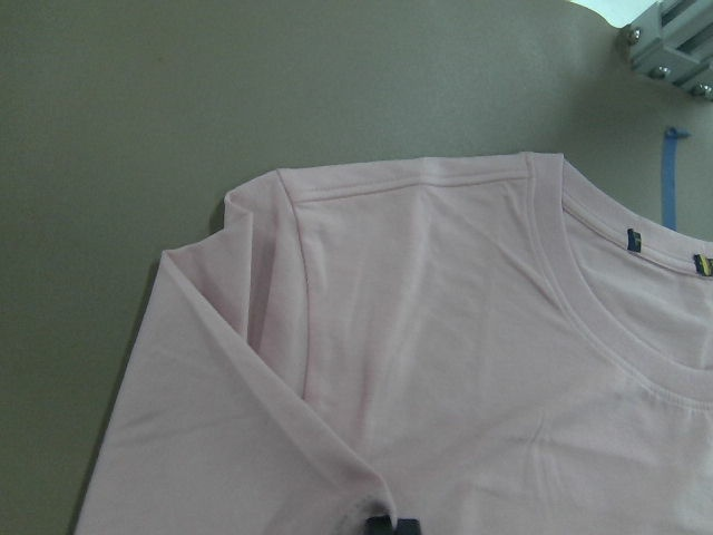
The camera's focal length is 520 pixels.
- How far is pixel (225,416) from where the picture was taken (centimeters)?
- The depth is 19.5 cm.
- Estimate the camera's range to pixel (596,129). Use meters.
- 0.292 m, roughly.
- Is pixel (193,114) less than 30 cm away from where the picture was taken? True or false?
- True
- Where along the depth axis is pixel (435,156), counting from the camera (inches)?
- The camera is 10.0 in from pixel (435,156).
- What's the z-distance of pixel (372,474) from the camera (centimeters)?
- 19.1 cm from the camera.
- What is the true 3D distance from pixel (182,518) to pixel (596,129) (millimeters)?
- My estimate is 280 mm.
